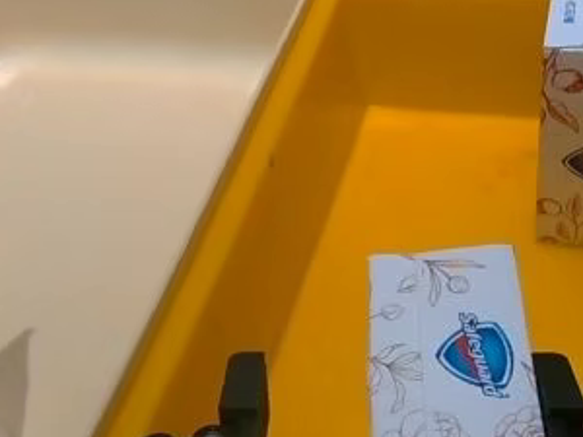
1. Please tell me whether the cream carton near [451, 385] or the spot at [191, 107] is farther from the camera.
the spot at [191, 107]
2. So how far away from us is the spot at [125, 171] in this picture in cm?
~37.7 centimetres
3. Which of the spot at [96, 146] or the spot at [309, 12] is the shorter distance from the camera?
the spot at [309, 12]
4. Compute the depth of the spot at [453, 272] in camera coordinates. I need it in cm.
~16.7 centimetres
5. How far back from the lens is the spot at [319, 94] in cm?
~30.4 centimetres
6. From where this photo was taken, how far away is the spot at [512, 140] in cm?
~33.1 centimetres
